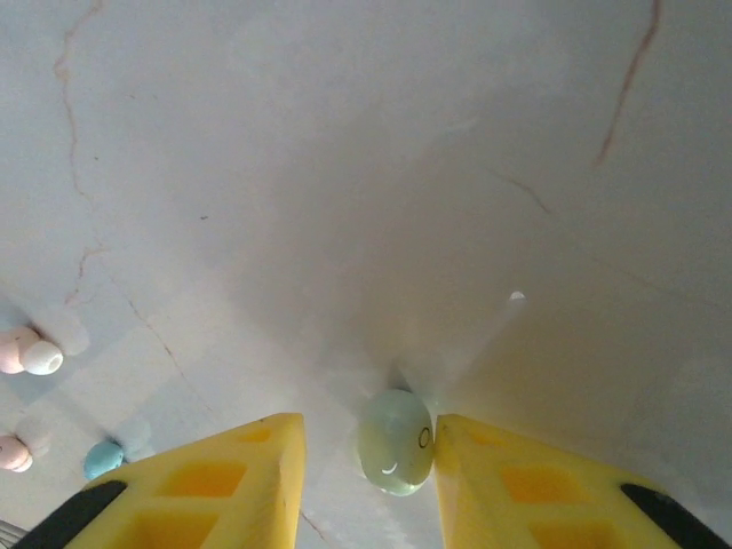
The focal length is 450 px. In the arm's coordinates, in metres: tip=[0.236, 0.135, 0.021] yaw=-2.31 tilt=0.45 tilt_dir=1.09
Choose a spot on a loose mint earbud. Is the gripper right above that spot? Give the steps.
Loose mint earbud: pixel (396, 443)
Where the gripper would land: (370, 435)
Offset right in the image ≈ 0.007 m
Offset up in the image ≈ 0.005 m
Image right, in the arm's axes = (cos(yaw), sin(yaw)) = (cos(-2.31), sin(-2.31)) = (-0.674, -0.739)
Image up, in the arm's axes = (-sin(yaw), cos(yaw)) = (0.739, -0.674)
Move = offset right × image right + offset up × image up = 0.007 × (-0.674, -0.739) + 0.005 × (0.739, -0.674) = (-0.001, -0.009) m
Target = tip + move = (0.236, 0.135) + (-0.001, -0.009) = (0.235, 0.126) m
Distance to move = √((-0.001)² + (-0.009)²) = 0.009 m
Lined up (within 0.02 m)? 0.009 < 0.02, so yes
